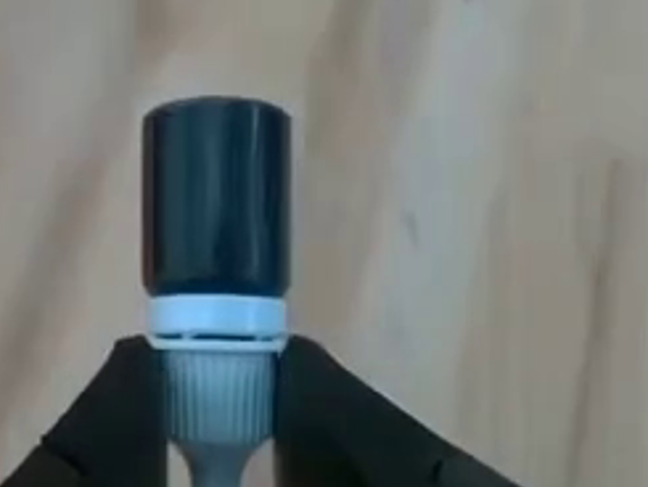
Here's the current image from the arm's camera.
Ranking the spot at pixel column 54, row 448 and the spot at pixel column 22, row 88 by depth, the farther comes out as the spot at pixel column 22, row 88.
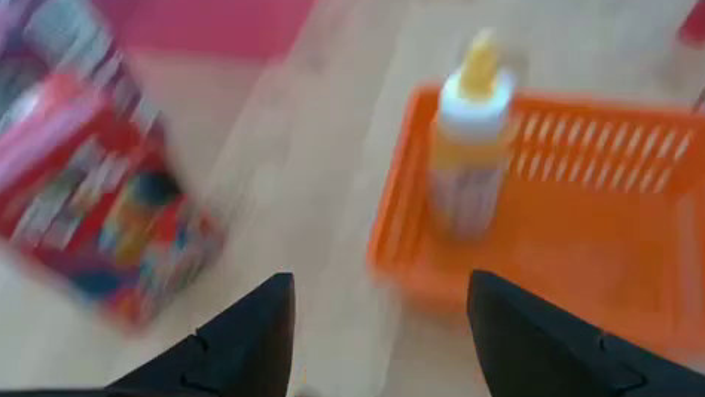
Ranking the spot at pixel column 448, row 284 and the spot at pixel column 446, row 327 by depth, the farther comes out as the spot at pixel column 446, row 327.
